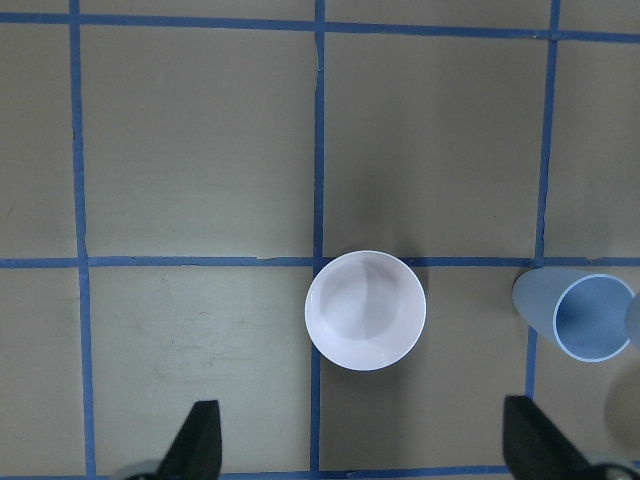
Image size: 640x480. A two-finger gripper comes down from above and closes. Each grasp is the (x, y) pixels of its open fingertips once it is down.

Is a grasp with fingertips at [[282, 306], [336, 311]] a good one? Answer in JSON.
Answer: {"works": true}

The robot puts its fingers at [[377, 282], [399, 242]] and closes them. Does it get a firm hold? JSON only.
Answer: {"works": true}

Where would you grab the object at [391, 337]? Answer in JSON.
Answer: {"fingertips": [[378, 320], [434, 314]]}

